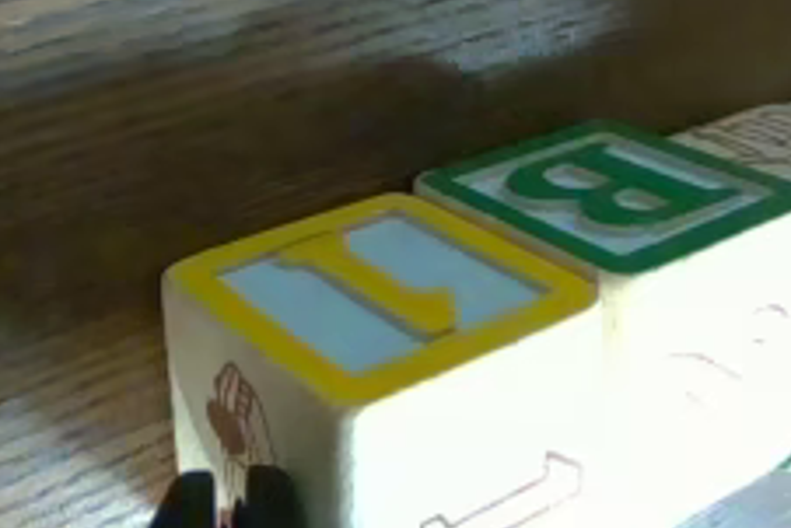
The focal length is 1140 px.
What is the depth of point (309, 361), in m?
0.090
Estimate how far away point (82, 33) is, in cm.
9.8
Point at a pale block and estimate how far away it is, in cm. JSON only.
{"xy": [694, 232], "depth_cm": 10.6}
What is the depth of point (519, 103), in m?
0.129
